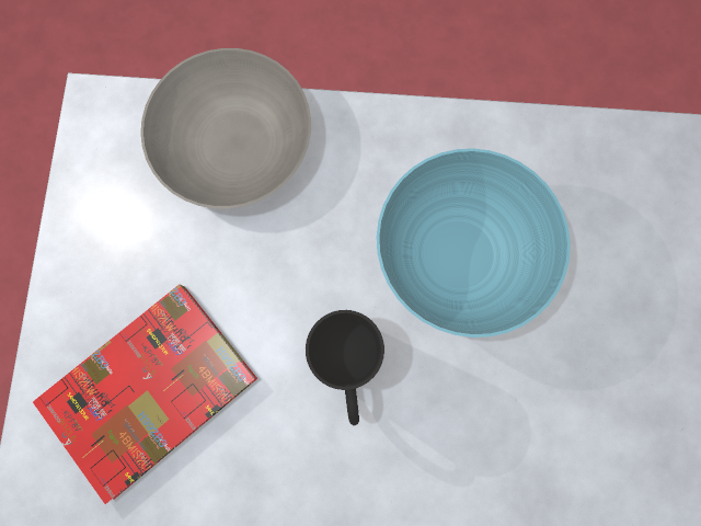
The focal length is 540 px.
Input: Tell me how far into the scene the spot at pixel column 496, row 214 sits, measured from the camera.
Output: 60.7 cm
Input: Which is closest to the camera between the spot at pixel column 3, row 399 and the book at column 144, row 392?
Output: the book at column 144, row 392
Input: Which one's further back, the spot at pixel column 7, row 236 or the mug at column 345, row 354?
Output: the spot at pixel column 7, row 236
